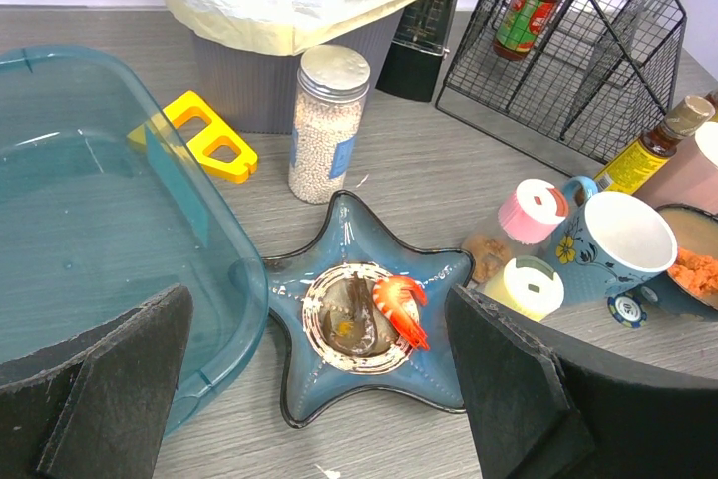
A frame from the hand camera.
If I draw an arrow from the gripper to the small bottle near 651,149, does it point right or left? Right.
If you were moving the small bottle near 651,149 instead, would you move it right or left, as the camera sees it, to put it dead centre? Left.
